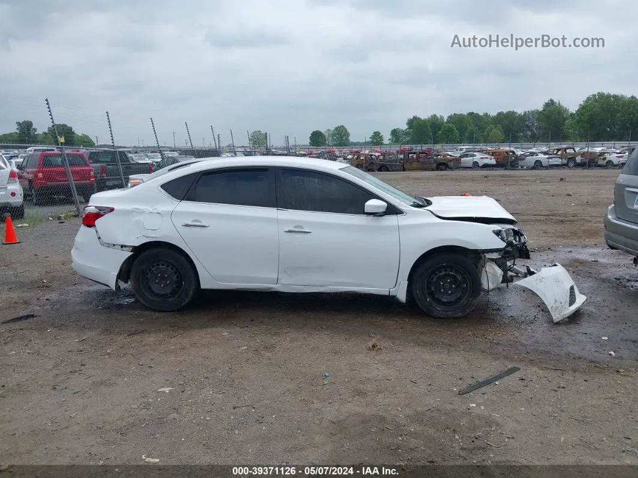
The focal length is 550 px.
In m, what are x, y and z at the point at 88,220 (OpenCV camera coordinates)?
(-2.53, -0.20, 6.07)

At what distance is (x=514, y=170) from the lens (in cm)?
3978

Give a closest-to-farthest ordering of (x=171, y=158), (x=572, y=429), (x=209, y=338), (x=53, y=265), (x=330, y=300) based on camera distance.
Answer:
(x=572, y=429) < (x=209, y=338) < (x=330, y=300) < (x=53, y=265) < (x=171, y=158)

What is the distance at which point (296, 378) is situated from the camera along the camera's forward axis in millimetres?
4359

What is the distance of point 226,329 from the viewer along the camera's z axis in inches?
216

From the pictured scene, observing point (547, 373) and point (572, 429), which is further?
point (547, 373)

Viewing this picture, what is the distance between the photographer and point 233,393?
4113 mm

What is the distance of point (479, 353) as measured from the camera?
15.8ft

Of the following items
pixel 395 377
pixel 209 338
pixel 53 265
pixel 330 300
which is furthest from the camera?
pixel 53 265

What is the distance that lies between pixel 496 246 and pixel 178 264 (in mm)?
3282

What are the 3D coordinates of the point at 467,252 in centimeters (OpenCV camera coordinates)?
(153, 14, 567)

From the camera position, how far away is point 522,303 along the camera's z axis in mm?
6250

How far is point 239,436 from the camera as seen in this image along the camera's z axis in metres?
3.53

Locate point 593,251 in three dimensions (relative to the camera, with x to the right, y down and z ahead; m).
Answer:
(4.46, 0.21, 8.98)

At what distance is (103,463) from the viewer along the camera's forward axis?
3279mm

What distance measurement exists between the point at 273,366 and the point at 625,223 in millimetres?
4767

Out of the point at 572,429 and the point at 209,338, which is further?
the point at 209,338

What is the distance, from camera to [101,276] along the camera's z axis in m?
6.04

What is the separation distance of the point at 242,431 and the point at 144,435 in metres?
0.64

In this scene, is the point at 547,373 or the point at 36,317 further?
the point at 36,317

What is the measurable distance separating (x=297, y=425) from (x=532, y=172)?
35455 mm

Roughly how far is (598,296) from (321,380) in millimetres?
3934

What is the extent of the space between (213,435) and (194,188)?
3.10 m
